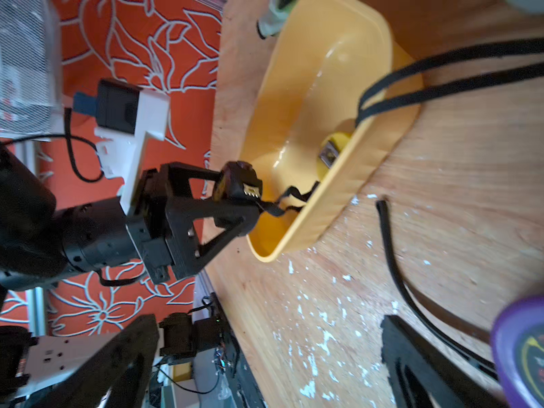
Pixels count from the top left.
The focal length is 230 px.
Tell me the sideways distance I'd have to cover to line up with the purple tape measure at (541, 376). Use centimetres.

right by 12.1

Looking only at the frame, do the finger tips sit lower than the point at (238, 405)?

no

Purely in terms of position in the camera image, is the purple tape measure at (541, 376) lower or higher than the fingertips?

lower

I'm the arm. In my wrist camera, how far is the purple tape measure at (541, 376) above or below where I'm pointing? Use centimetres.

down by 2.5

